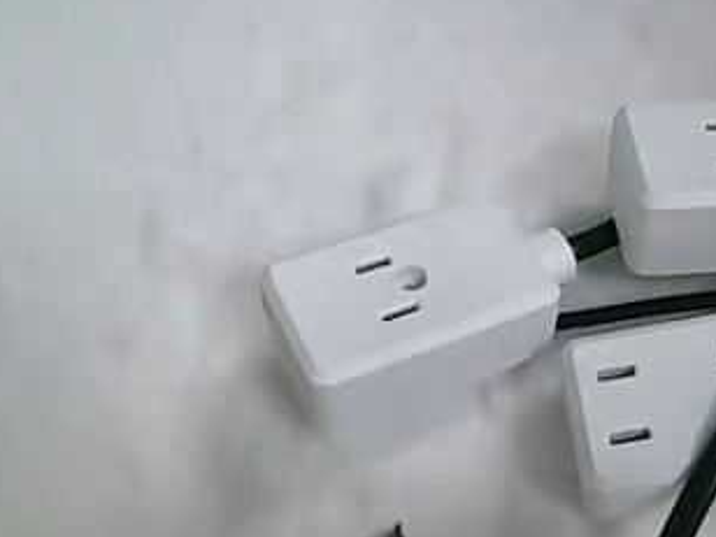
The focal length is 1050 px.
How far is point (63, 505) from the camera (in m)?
0.186
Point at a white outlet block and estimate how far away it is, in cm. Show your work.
Pixel: (403, 317)
Edge pixels: (289, 370), (561, 282)
Size in the image = √((561 - 289)² + (370 - 282)²) = 286 px
True size ≈ 4.5 cm
Distance = focal length · true size / size in the image = 1050 · 4.5 / 286 = 16.5 cm
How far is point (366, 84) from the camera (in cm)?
20.4
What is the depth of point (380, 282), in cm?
16.5
